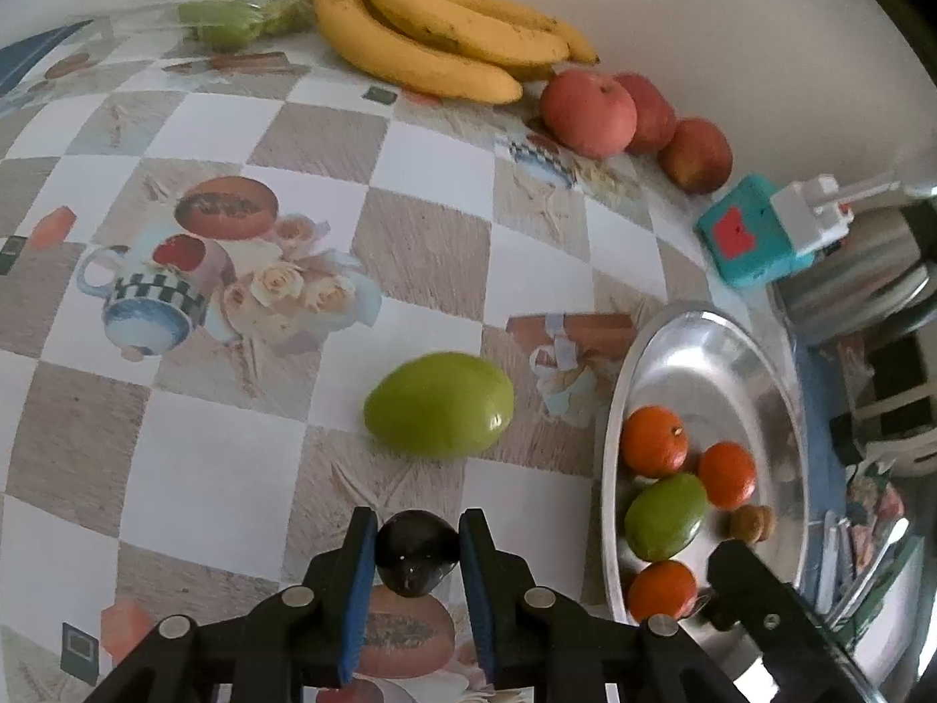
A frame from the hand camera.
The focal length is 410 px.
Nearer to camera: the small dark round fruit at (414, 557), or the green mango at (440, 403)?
the small dark round fruit
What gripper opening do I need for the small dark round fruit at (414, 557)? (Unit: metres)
0.026 m
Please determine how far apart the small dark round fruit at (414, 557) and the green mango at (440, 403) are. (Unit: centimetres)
5.0 cm
